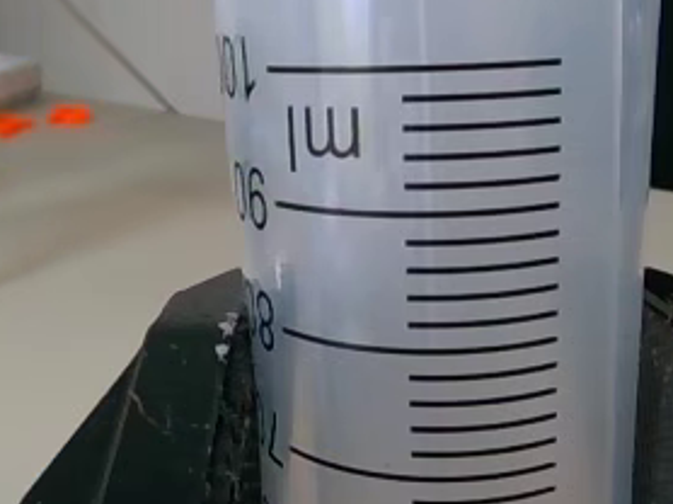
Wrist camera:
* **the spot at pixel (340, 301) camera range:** 3.0 inches.
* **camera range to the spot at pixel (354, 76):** 2.7 inches.
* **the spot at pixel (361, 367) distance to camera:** 3.0 inches.
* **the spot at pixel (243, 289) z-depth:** 3.5 inches.
